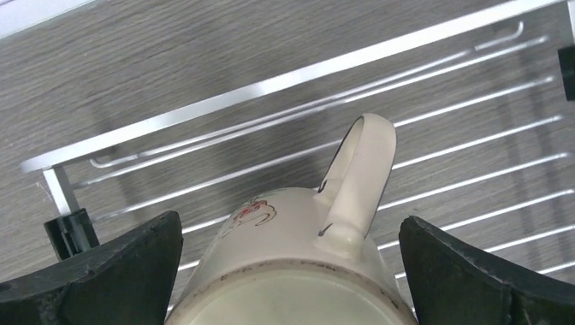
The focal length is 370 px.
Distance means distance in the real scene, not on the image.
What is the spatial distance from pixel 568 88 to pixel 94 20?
30.3cm

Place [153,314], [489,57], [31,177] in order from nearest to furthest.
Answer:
[153,314] < [489,57] < [31,177]

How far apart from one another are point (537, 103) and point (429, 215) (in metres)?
0.111

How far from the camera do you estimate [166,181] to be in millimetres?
277

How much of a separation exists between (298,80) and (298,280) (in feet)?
0.328

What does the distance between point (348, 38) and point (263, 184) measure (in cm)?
12.0

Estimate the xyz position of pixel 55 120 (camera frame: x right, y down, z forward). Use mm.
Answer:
(-170, -31, 275)

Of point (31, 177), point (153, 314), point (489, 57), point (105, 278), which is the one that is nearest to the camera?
point (105, 278)

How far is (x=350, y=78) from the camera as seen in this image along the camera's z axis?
0.264 metres

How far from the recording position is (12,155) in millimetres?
279

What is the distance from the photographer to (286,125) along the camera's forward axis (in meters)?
0.270

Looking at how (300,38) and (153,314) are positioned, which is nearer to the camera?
(153,314)

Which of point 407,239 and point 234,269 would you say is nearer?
point 234,269

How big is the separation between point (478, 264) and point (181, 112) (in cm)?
13.9

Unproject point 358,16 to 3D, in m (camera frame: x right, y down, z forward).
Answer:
(0.050, -0.101, 0.260)

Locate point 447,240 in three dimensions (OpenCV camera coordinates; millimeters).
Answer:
(49, 24, 109)

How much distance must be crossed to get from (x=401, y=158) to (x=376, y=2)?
11.1 cm

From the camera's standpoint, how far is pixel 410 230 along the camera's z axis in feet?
0.439

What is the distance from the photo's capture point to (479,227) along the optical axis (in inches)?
10.72

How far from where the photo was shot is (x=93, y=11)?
266 millimetres

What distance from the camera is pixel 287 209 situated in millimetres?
141

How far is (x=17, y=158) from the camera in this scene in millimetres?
279
